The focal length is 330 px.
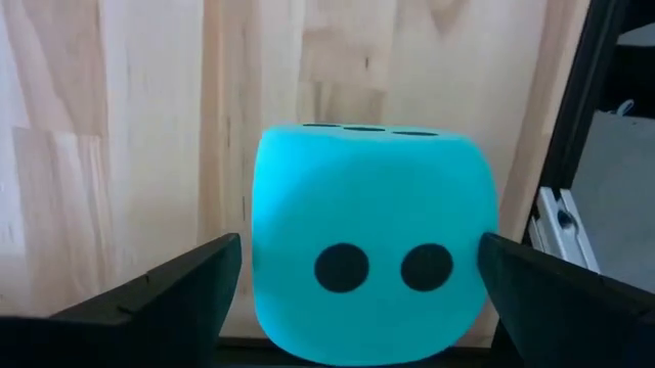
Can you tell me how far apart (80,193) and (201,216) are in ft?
0.196

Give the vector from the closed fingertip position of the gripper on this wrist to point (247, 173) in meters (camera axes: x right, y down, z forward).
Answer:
(-0.052, -0.026, 0.057)

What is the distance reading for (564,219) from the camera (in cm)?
17.9

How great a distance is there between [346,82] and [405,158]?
0.076m

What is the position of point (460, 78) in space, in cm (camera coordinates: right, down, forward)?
(6.3, -5.3, 16.0)

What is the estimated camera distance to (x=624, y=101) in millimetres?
188

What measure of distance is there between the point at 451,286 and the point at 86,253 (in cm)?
18.0

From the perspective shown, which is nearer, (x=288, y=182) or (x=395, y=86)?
(x=288, y=182)

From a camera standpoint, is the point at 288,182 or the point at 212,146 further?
the point at 212,146

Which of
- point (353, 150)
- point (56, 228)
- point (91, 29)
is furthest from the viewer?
point (56, 228)

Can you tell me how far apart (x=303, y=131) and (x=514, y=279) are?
0.071 m

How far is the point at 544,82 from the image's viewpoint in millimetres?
163

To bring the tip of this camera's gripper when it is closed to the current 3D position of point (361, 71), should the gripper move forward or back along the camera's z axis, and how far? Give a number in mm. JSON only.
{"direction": "forward", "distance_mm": 47}

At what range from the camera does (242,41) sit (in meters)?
0.150

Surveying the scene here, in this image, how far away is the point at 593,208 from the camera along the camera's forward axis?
57.5 centimetres

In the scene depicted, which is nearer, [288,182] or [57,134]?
[288,182]

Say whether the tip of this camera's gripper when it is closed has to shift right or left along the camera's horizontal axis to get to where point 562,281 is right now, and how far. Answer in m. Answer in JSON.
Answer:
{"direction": "right", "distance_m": 0.041}

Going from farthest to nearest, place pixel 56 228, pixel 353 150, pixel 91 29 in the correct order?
1. pixel 56 228
2. pixel 91 29
3. pixel 353 150

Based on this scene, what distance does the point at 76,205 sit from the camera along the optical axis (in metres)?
0.165

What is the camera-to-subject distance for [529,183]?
17.6cm

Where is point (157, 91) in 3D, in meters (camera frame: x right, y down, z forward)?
(-0.081, -0.045, 0.154)

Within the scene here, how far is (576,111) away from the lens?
168 mm

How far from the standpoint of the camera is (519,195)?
0.178 metres

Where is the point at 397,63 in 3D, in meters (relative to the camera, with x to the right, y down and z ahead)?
(0.032, -0.058, 0.157)

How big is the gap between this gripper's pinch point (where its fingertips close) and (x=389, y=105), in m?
0.080

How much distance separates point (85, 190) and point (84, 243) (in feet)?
0.096
